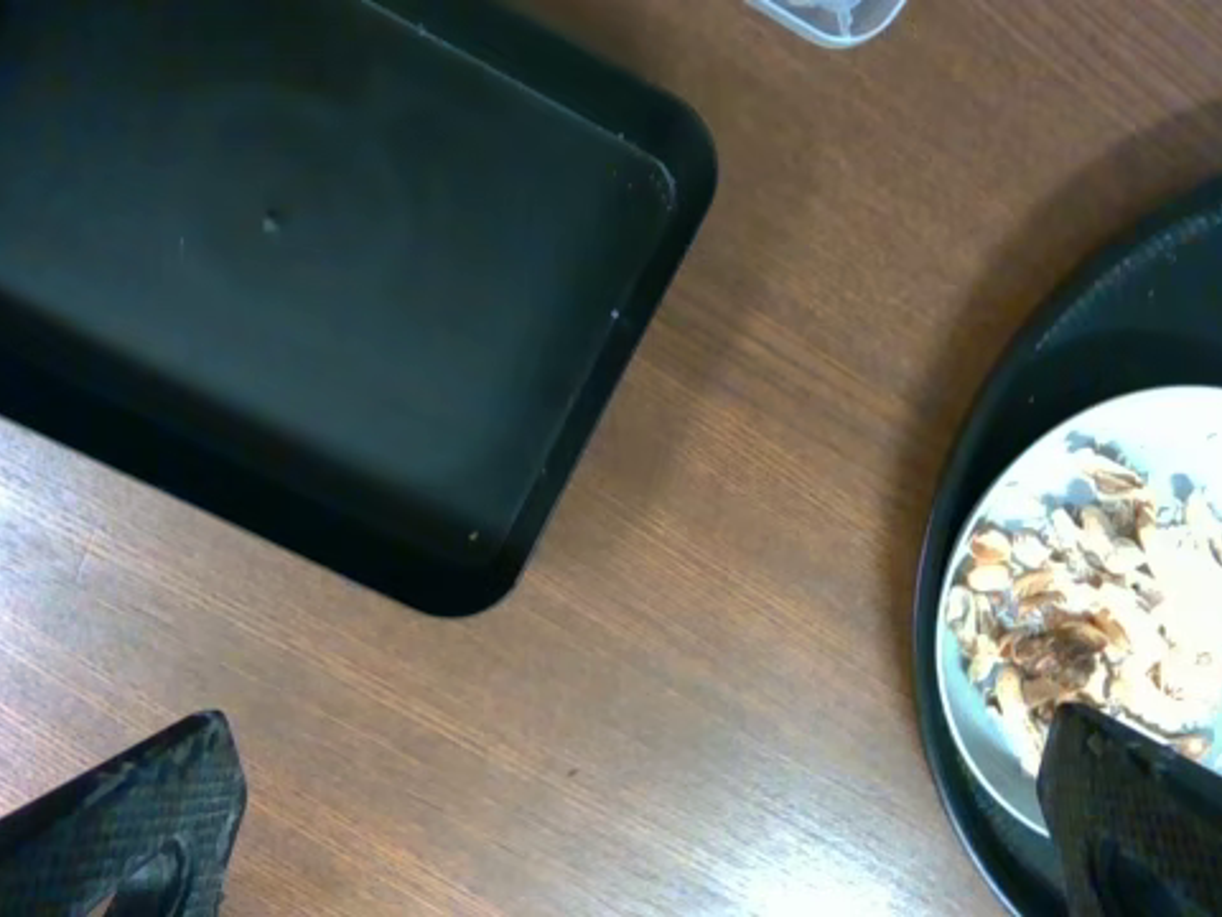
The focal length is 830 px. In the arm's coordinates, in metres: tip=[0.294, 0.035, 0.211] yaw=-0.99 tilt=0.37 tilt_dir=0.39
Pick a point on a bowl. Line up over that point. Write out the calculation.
Bowl: pixel (1215, 441)
Spot straight below the gripper: (603, 494)
Error right in the picture ~ 0.241 m
Error up in the picture ~ 0.021 m
Picture right, in the arm's axes = (cos(yaw), sin(yaw)) = (cos(-0.99), sin(-0.99)) = (0.549, -0.836)
Picture up, in the arm's axes = (-sin(yaw), cos(yaw)) = (0.836, 0.549)
Move = error right * picture right + error up * picture up = 0.241 * (0.549, -0.836) + 0.021 * (0.836, 0.549) = (0.150, -0.190) m
Target = tip + move = (0.294, 0.035) + (0.150, -0.190) = (0.444, -0.155) m
Length of the move = sqrt(0.150**2 + (-0.190)**2) = 0.242 m
Lined up already (within 0.02 m)? 0.242 >= 0.02, so no
